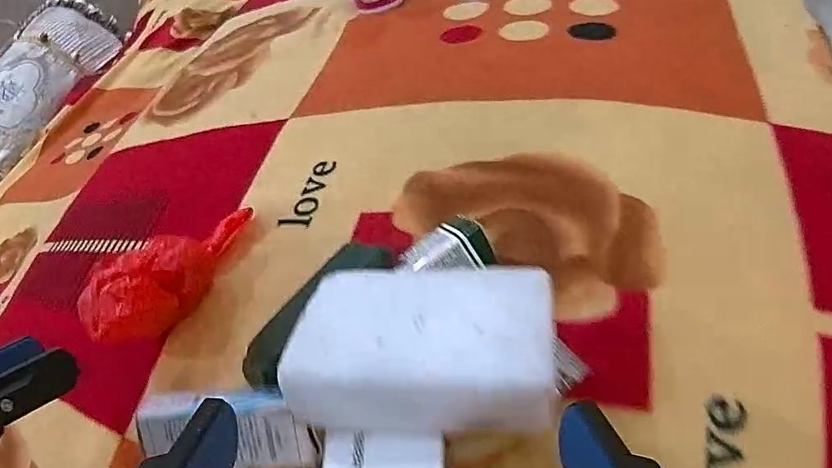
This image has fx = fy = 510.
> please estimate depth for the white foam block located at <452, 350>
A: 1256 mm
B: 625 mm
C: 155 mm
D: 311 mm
C
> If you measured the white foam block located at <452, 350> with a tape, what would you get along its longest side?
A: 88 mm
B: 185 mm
A
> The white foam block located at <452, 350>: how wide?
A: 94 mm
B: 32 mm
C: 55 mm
C
